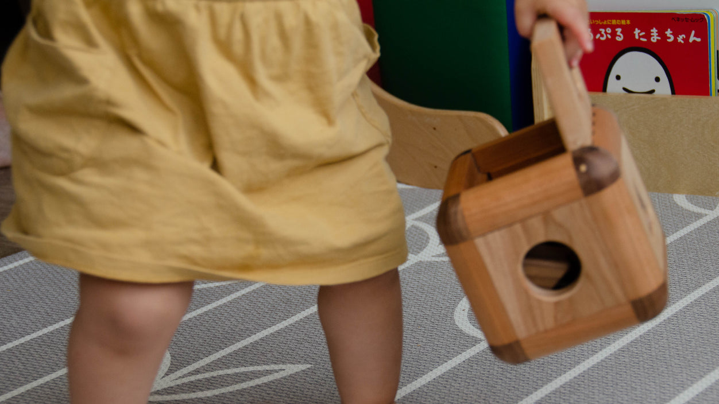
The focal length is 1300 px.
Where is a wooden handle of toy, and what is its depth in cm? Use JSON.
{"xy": [563, 85], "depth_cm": 96.2}
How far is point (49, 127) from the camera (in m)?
1.012
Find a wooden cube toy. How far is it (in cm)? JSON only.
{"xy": [554, 225], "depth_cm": 97.1}
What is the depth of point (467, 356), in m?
1.306
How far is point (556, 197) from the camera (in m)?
0.963
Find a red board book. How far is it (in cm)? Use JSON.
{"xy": [652, 54], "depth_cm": 169.6}
